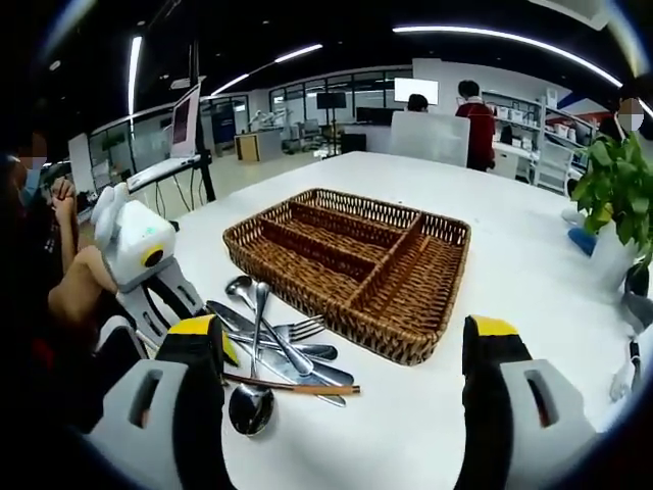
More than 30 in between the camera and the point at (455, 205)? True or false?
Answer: false
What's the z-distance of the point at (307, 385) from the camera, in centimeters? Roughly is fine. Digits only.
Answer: 16
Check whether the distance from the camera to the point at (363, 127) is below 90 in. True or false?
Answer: false
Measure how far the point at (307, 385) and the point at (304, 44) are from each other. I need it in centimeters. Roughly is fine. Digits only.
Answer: 523
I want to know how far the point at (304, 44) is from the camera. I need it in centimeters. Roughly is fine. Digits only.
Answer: 333
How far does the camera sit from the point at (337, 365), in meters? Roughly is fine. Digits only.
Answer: 0.19
